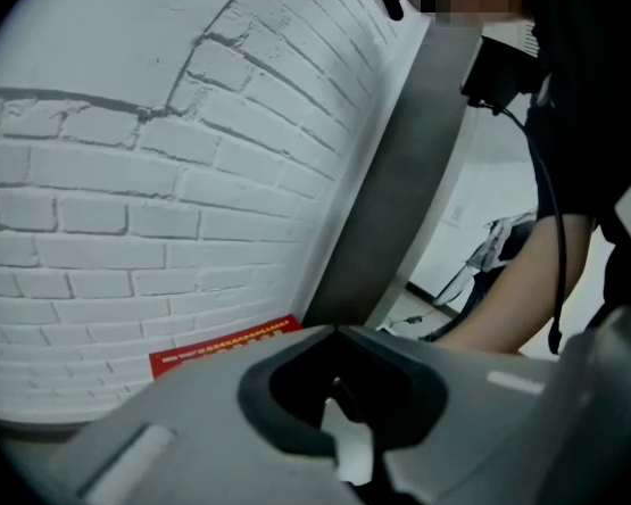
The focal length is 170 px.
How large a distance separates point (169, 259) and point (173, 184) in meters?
0.13

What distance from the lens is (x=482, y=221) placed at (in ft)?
6.42

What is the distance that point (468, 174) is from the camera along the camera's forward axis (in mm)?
1978

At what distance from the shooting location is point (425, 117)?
320mm

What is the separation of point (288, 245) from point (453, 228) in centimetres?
291.8

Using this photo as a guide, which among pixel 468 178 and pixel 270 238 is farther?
pixel 468 178

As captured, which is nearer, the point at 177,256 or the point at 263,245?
the point at 177,256

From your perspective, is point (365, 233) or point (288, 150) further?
point (365, 233)

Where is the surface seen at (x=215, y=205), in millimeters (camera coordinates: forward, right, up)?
(268, -173, 79)

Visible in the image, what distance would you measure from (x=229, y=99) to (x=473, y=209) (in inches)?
126.65

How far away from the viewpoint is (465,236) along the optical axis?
2.14 m

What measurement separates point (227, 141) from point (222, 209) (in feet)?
0.38

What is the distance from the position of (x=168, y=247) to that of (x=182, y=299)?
0.12 m

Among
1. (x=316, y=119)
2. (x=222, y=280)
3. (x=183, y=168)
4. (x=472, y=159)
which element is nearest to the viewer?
(x=183, y=168)

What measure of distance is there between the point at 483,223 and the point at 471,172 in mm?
851

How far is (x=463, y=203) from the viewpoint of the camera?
82.90 inches

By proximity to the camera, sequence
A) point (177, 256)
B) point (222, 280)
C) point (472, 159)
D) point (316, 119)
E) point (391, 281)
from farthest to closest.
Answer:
point (472, 159) > point (391, 281) > point (222, 280) > point (316, 119) > point (177, 256)

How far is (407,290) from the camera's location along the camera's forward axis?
274.6 centimetres

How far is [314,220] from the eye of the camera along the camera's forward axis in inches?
17.85

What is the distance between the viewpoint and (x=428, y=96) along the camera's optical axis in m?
0.30

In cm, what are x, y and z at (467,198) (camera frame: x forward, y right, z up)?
(205.5, 240.5, 83.2)

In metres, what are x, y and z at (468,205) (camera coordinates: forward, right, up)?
(2.057, 2.414, 0.719)

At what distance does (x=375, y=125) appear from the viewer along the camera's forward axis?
1.247 feet
